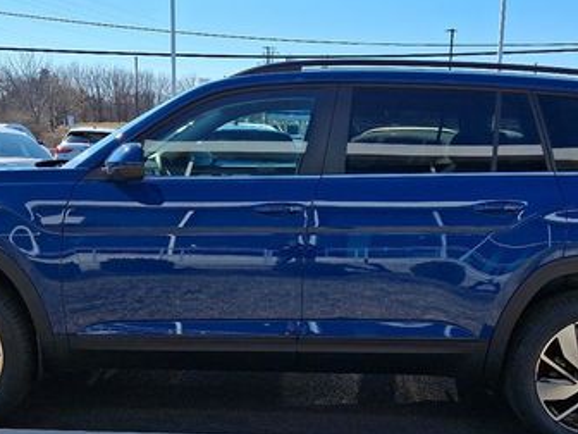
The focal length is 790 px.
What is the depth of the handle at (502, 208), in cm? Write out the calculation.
Endpoints: (473, 205), (525, 209)
Physical span ~ 22.9 cm
Span in pixels = sqrt((525 - 473)**2 + (209 - 205)**2) = 52 px
Distance from the camera = focal length * physical span / span in pixels = 790 * 22.9 / 52 = 347.9 cm
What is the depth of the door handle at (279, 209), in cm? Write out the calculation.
Endpoints: (252, 206), (307, 209)
Physical span ~ 24.3 cm
Span in pixels = sqrt((307 - 252)**2 + (209 - 206)**2) = 55 px
Distance from the camera = focal length * physical span / span in pixels = 790 * 24.3 / 55 = 349.0 cm
